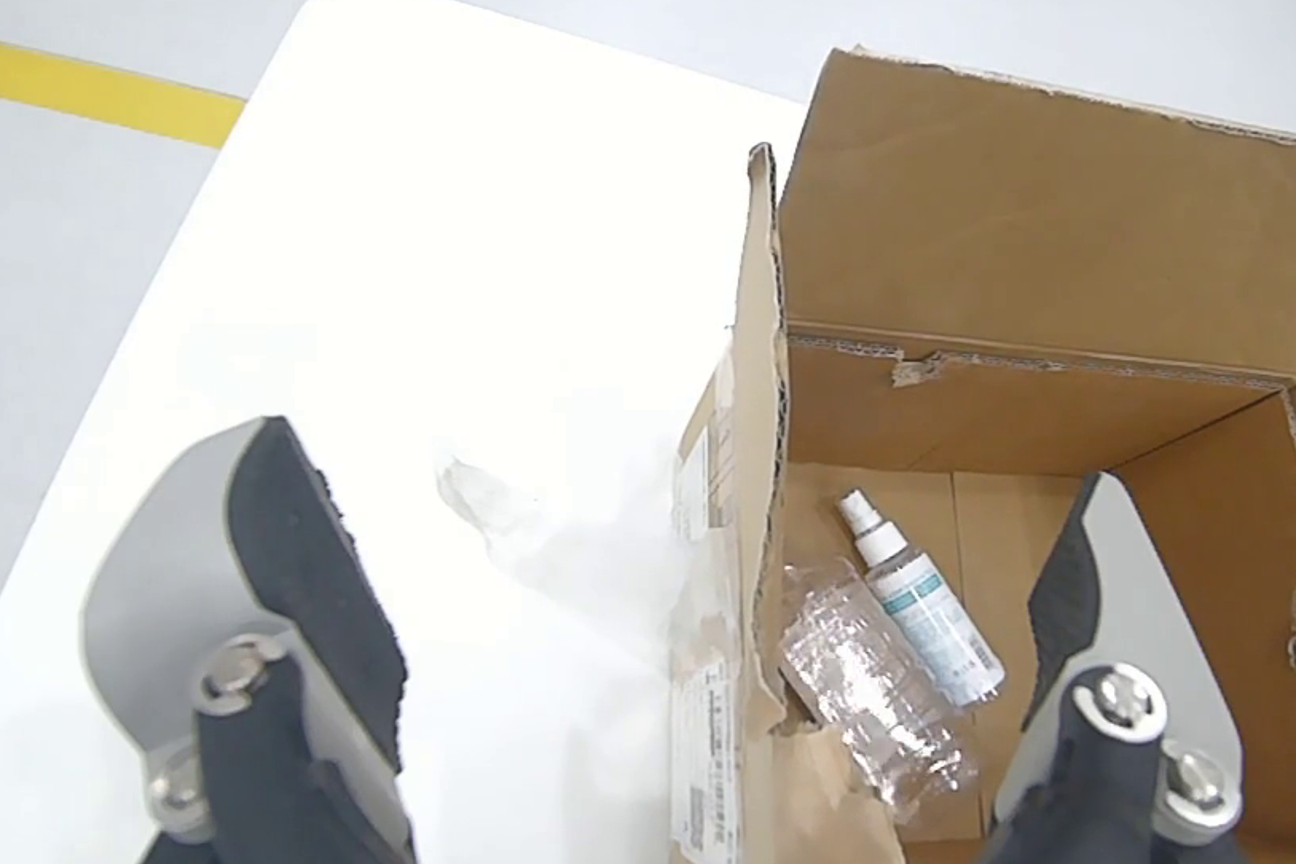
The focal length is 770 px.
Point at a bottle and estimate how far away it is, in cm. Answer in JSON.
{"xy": [906, 577], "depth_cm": 43.4}
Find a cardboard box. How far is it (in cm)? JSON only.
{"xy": [998, 292], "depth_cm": 33.7}
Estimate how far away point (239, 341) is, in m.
0.436
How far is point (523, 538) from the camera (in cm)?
43.3
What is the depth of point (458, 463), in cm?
43.8
